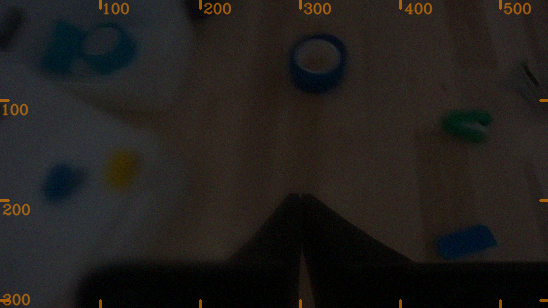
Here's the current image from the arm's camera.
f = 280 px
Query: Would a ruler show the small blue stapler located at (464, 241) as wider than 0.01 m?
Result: yes
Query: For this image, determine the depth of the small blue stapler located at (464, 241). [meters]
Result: 0.212 m
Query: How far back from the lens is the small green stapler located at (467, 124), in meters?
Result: 0.252 m
